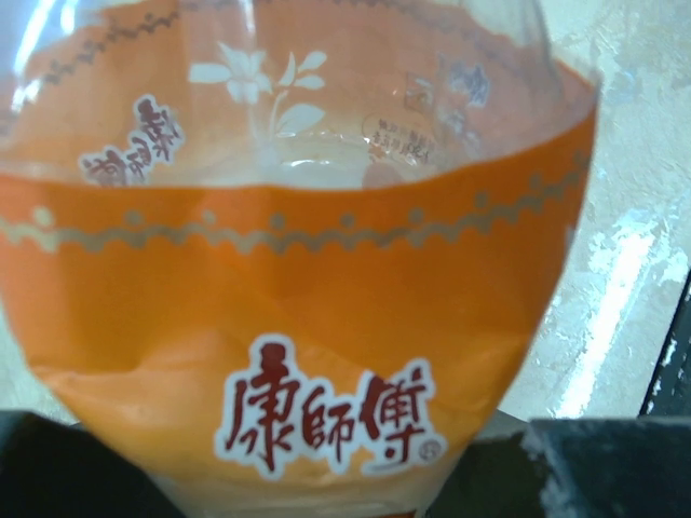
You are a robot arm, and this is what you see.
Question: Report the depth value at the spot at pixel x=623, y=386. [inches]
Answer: 10.5 inches.

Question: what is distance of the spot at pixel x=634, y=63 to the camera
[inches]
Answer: 12.6 inches.

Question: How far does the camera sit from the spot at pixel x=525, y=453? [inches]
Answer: 1.3 inches.

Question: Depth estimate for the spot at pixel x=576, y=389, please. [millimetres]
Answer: 273 millimetres.

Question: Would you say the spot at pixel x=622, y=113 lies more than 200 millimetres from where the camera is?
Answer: Yes.

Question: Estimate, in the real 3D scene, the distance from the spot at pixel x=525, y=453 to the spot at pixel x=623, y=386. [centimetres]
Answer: 29.1 centimetres.

